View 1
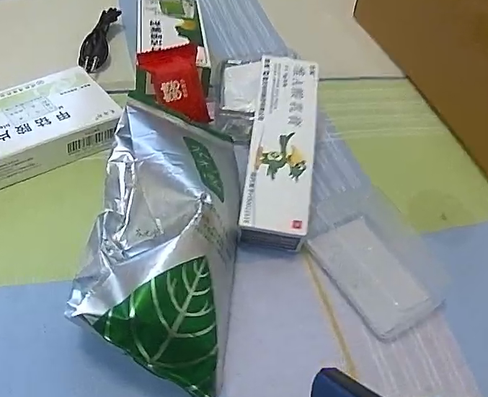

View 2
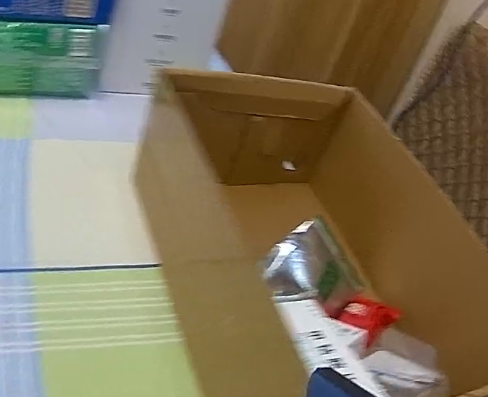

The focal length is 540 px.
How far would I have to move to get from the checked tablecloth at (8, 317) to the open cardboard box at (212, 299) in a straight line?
15 centimeters

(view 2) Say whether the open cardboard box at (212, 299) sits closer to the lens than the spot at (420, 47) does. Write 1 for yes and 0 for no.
1

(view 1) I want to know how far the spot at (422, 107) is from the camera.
46 centimeters

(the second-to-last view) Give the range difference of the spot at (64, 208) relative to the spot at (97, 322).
9 centimeters

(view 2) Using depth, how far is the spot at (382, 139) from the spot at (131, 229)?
25 centimeters

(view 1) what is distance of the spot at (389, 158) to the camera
40 centimeters

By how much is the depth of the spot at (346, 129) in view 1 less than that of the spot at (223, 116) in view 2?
8 centimeters

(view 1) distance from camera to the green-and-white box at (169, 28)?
42 centimeters

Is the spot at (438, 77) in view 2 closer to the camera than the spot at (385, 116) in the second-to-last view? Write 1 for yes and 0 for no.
0

